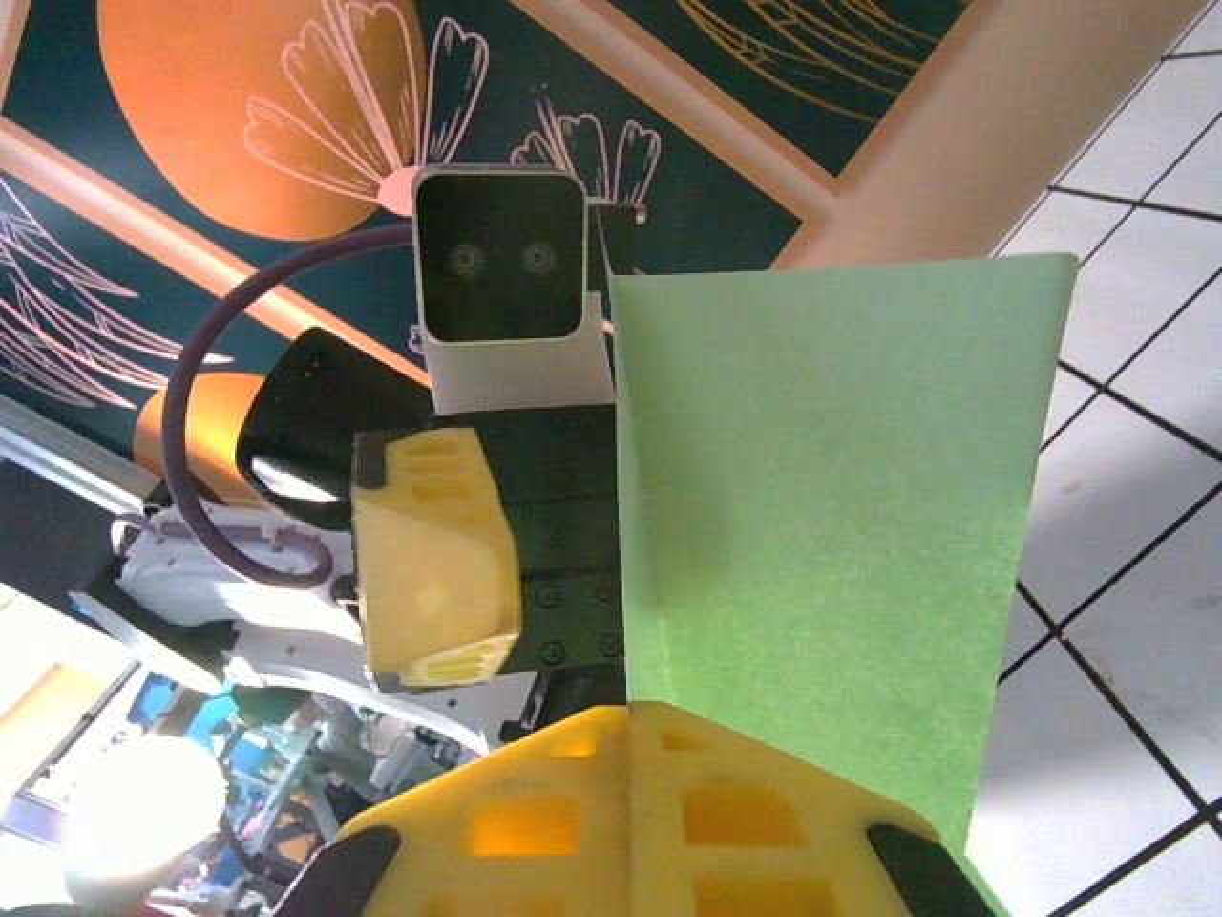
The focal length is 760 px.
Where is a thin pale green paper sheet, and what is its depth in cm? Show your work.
Position in the image: (829, 428)
Edge pixels: (619, 478), (1018, 555)
Size in the image = √((1018 - 619)² + (555 - 478)²) = 406 px
True size ≈ 6.4 cm
Depth = focal length · true size / size in the image = 760 · 6.4 / 406 = 12.0 cm
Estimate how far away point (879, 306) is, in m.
0.11
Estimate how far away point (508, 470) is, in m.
0.19
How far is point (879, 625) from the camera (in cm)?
12.1
